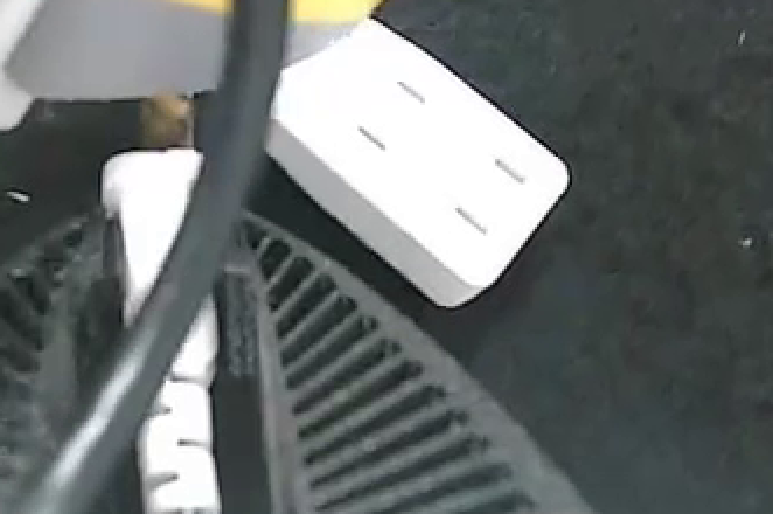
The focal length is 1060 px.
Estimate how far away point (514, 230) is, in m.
0.176
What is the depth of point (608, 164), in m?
0.204
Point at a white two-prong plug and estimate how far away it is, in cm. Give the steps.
Location: (381, 132)
Edge pixels: (347, 228), (464, 85)
Apparent span = sqrt((464 - 347)^2 + (228 - 85)^2) = 185 px
Physical span ≈ 3.2 cm
Depth = focal length * physical span / apparent span = 1060 * 3.2 / 185 = 18.3 cm
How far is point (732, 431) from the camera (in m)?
0.186
